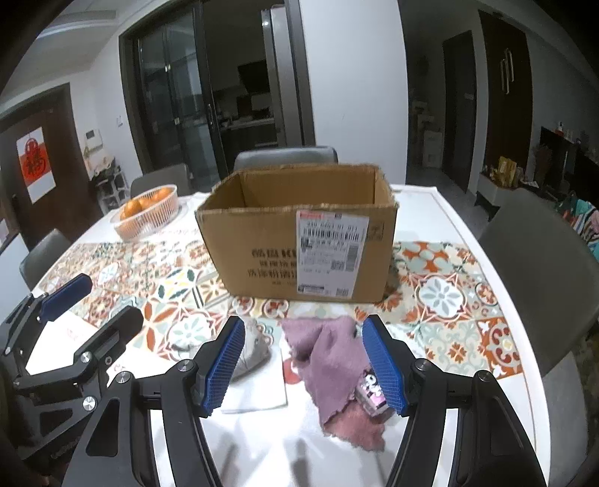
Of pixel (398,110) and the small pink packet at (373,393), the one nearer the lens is the small pink packet at (373,393).
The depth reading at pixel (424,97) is 255.9 cm.
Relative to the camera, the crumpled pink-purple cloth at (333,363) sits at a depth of 20.5 cm.
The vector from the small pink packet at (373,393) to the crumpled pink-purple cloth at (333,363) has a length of 4.9 cm.
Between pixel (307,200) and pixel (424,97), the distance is 373.1 cm.
